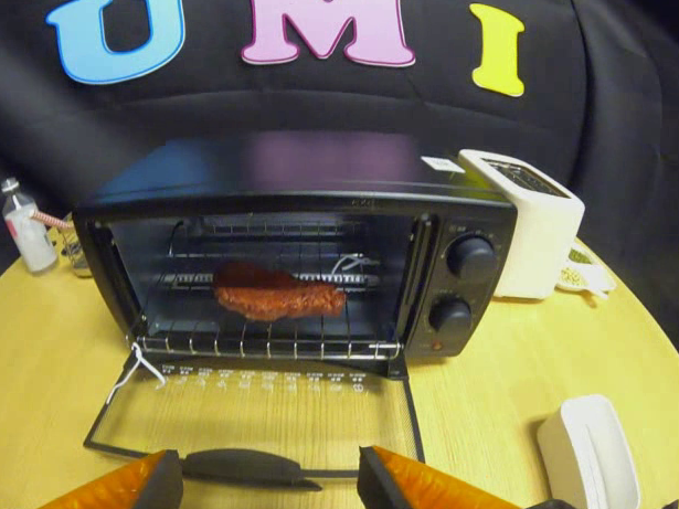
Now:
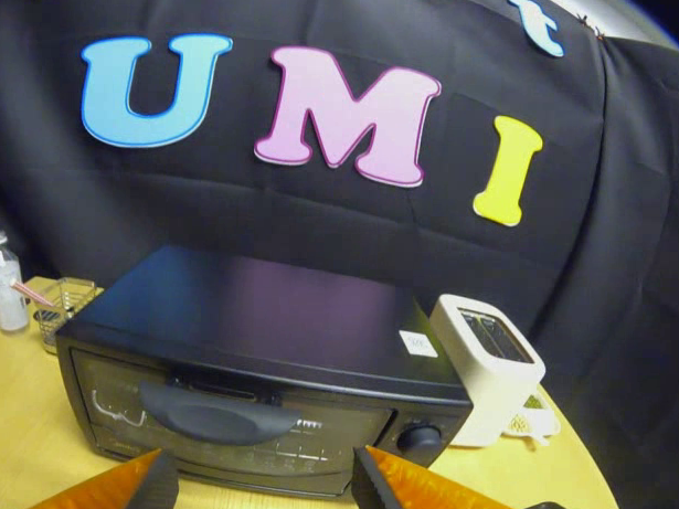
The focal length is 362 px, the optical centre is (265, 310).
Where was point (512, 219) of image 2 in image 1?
[516, 90]
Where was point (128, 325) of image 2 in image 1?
[141, 186]
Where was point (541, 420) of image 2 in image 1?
[593, 275]
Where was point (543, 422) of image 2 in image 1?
[596, 277]
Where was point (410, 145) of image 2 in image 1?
[393, 31]
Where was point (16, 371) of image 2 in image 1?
[52, 304]
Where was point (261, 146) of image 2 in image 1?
[247, 52]
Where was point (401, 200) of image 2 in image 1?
[399, 79]
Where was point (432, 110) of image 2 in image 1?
[405, 2]
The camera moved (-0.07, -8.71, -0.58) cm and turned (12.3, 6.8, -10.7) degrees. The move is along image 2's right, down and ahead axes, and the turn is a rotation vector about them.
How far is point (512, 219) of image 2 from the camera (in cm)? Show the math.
In image 1: (516, 90)
Lens distortion: too large to triangulate
Depth ≈ 72.1 cm
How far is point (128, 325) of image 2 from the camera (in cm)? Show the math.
In image 1: (141, 186)
Lens distortion: too large to triangulate
Depth ≈ 27.0 cm
